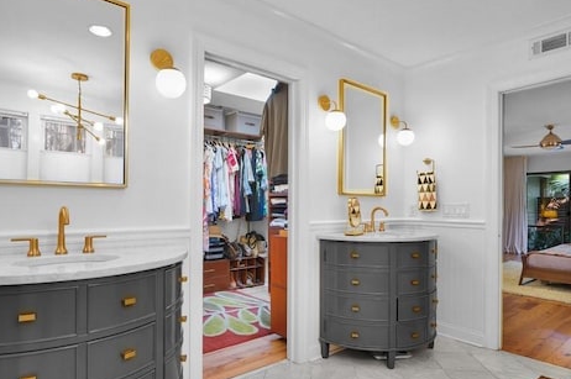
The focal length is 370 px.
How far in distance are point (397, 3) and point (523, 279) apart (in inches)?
205

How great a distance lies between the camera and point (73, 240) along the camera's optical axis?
1.68m

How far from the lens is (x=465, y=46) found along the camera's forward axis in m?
3.19

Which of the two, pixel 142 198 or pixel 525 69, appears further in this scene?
pixel 525 69

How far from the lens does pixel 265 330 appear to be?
3.38 m

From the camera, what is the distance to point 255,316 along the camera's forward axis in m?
3.76

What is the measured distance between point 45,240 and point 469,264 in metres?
3.09

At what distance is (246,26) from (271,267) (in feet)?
6.37

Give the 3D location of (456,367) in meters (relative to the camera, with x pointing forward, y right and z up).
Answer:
(2.65, 1.21, -1.27)

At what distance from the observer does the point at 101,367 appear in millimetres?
1199

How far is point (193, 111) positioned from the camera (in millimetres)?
2159

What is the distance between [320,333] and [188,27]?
2.30 metres

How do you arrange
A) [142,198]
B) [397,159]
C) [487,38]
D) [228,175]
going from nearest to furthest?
[142,198] < [487,38] < [397,159] < [228,175]

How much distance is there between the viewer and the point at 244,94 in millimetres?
4823

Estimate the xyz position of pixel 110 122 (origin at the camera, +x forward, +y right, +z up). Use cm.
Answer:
(184, -90, 34)

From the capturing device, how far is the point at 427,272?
2.75 metres

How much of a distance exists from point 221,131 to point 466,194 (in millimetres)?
3030

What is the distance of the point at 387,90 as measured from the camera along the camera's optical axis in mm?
3539

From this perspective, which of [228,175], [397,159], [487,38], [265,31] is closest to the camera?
[265,31]

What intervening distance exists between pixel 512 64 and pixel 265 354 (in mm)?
2993

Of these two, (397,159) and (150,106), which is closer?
(150,106)

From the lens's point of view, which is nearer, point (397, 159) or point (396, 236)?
point (396, 236)

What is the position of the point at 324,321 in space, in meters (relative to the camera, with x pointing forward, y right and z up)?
(2.75, 0.29, -1.00)
